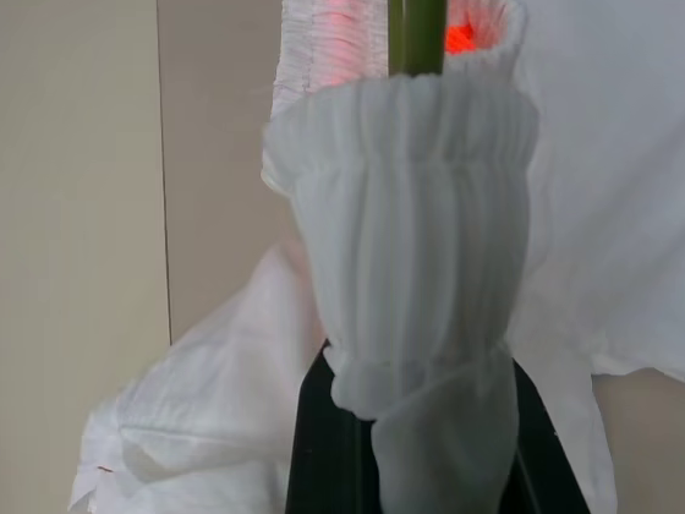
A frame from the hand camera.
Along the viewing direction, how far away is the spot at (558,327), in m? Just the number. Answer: 0.158
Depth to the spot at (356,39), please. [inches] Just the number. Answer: 4.3
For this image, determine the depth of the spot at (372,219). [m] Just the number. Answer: 0.061
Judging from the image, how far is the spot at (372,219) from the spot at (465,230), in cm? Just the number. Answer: 1.2
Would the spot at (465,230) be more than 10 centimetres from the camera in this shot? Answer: no
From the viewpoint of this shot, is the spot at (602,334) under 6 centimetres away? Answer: no
